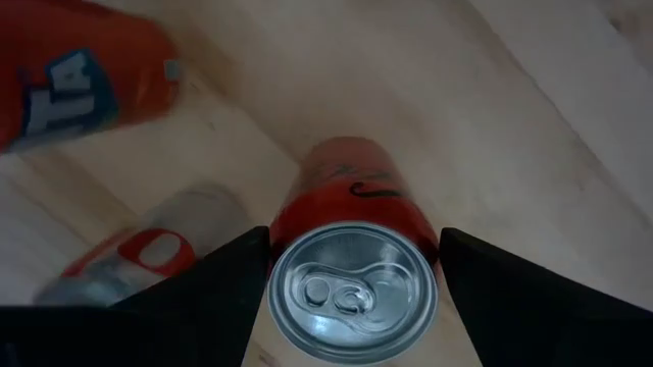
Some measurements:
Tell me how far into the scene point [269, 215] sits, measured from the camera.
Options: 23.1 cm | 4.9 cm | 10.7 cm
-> 23.1 cm
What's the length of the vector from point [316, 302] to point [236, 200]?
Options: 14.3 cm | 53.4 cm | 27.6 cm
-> 14.3 cm
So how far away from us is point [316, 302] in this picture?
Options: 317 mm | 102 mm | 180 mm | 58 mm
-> 102 mm
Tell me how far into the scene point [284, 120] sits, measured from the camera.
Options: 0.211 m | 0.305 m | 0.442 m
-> 0.211 m
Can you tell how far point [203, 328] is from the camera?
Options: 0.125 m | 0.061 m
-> 0.061 m
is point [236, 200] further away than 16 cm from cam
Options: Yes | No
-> Yes
